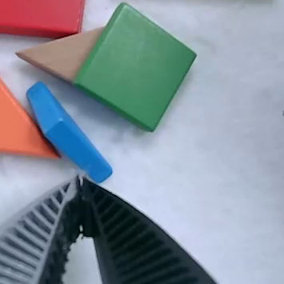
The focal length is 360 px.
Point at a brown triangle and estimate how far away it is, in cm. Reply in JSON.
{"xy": [56, 57], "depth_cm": 14.0}
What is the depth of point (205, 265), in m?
0.13
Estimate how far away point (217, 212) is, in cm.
13.6
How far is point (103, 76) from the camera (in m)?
0.13
